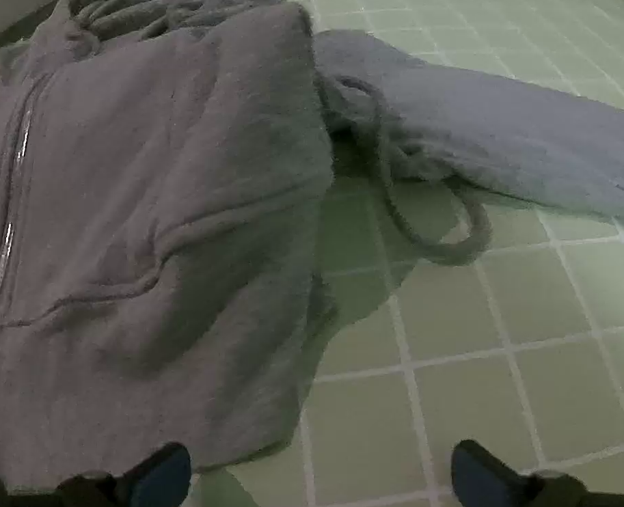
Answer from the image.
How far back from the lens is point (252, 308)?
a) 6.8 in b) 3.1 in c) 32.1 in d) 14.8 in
a) 6.8 in
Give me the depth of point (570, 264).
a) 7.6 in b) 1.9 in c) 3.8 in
a) 7.6 in
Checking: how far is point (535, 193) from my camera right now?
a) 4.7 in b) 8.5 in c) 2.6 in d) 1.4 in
b) 8.5 in
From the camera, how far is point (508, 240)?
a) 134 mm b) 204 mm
b) 204 mm
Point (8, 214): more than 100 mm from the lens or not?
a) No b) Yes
b) Yes
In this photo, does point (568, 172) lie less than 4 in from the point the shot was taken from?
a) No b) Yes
a) No
